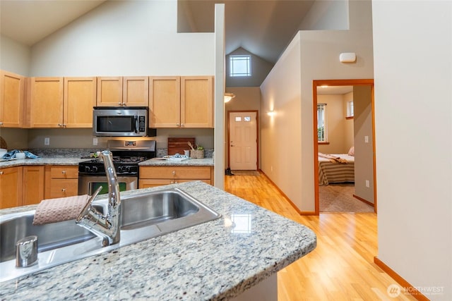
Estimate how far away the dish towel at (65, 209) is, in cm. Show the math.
Edges: (32, 223), (90, 196)
Actual span ≈ 23.0 cm
Span in pixels = √((90 - 32)² + (223 - 196)²) = 64 px
Focal length ≈ 190 px
Depth = focal length × actual span / span in pixels = 190 × 23.0 / 64 = 68.3 cm
